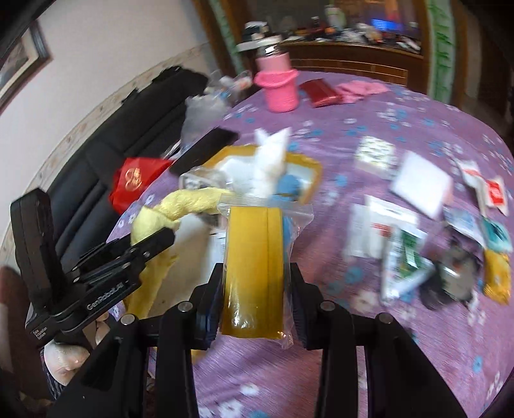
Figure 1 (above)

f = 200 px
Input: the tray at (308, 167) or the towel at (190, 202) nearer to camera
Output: The towel.
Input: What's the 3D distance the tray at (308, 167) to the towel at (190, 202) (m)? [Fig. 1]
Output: Approx. 0.163 meters.
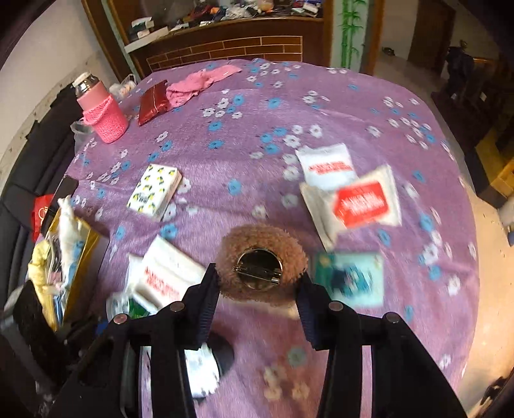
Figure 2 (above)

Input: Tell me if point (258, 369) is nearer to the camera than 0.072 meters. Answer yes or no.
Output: No.
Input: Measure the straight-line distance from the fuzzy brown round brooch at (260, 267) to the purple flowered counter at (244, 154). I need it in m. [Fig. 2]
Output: Approx. 0.210 meters.
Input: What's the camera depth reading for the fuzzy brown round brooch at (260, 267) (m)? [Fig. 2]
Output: Approx. 0.094 meters.
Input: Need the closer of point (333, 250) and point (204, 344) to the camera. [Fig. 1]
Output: Point (204, 344).
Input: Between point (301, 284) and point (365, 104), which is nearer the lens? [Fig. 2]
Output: Point (301, 284).
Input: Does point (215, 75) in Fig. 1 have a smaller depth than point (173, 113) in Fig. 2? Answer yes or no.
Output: No.
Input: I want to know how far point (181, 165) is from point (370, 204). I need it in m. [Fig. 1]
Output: Approx. 0.348 meters.
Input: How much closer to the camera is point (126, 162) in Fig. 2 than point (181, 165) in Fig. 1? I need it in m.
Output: 0.073 meters.
